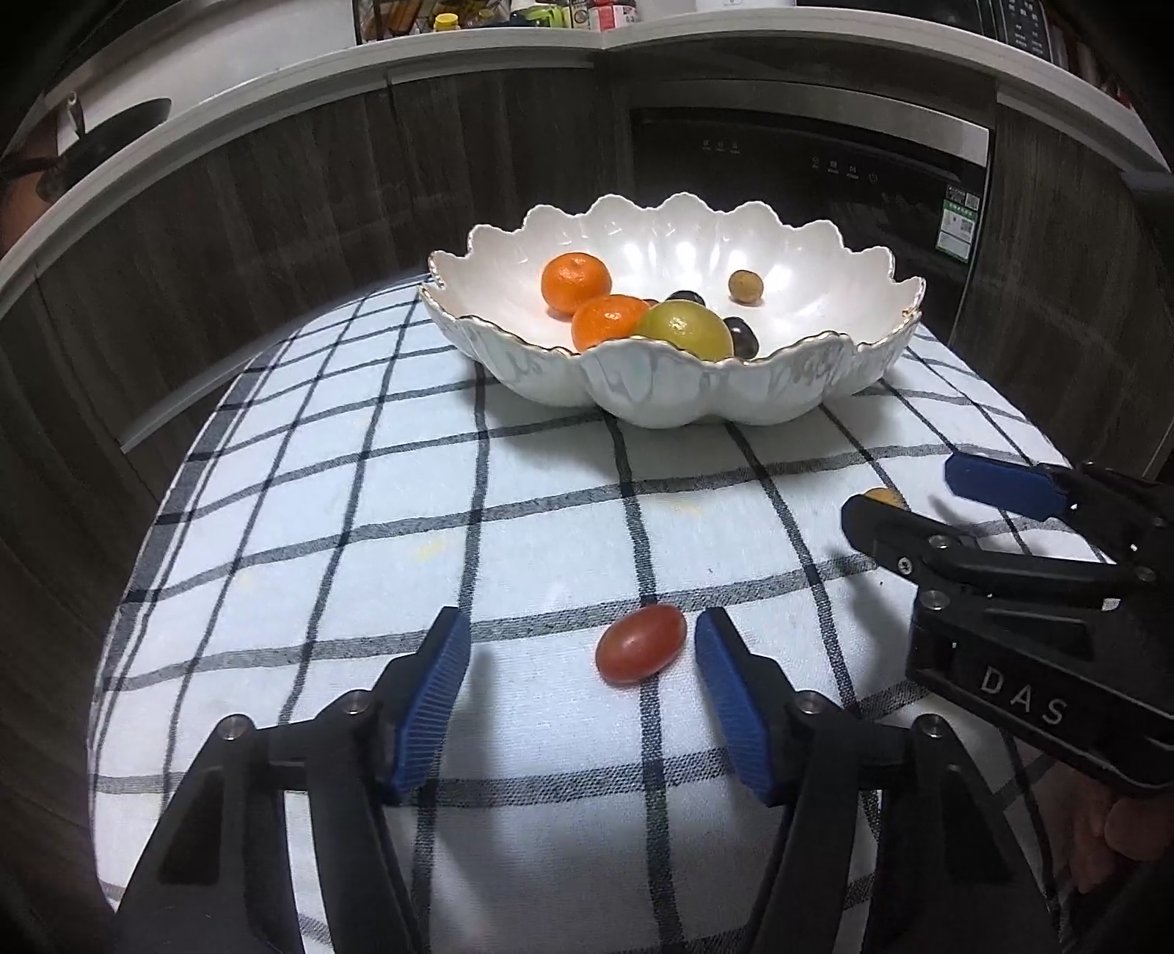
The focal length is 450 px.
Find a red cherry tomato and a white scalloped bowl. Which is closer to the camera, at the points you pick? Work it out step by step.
Red cherry tomato: pixel (640, 644), depth ~ 12.1 cm
White scalloped bowl: pixel (734, 396), depth ~ 15.1 cm
Depths: 12.1 < 15.1
Closer: red cherry tomato
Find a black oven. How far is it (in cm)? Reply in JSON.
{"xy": [807, 161], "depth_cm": 41.1}
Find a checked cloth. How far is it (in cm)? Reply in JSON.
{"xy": [439, 514], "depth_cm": 18.1}
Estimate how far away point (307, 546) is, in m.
0.171
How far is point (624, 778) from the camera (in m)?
0.105
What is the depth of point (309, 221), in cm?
46.0
